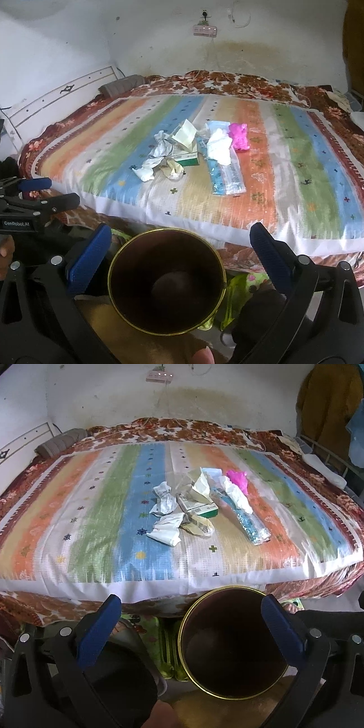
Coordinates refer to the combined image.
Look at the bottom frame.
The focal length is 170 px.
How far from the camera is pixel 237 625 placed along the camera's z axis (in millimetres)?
475

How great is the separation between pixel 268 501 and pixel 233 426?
97.8cm

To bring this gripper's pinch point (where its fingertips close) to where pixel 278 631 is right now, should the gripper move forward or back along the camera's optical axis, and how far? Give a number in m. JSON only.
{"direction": "back", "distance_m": 0.051}

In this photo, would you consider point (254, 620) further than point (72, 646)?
Yes

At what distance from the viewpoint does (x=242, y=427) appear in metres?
1.079

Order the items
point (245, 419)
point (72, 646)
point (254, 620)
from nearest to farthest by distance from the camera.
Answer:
point (72, 646) → point (254, 620) → point (245, 419)

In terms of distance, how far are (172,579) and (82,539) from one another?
0.226 metres

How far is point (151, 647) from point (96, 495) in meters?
0.512

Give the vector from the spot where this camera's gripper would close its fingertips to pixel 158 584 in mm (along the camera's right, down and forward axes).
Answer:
(-53, 37, 194)

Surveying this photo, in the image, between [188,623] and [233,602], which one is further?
[233,602]

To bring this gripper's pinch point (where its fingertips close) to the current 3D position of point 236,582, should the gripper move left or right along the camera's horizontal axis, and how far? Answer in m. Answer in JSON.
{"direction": "right", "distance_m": 0.111}

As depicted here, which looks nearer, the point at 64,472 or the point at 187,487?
the point at 187,487

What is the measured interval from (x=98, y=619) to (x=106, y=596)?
0.262 meters

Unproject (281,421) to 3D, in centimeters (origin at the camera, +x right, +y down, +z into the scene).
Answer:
(81.8, -107.5, 98.8)

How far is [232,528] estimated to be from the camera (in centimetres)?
39.5

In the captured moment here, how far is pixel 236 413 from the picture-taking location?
997mm

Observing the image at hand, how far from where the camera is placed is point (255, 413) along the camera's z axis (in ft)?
3.201

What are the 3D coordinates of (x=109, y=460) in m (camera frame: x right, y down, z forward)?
(-0.335, -0.391, 0.667)

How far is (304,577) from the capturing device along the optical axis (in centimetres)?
36.8

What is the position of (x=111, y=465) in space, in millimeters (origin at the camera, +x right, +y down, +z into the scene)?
(-298, -335, 622)

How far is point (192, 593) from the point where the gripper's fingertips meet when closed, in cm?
23.0

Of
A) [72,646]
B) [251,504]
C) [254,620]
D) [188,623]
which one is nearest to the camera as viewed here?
[72,646]

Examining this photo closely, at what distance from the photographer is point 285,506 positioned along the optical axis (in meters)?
0.502

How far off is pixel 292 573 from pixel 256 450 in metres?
0.914

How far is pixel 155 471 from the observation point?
1.924 ft

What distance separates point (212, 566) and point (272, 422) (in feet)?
4.754

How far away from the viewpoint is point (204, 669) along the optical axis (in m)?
0.431
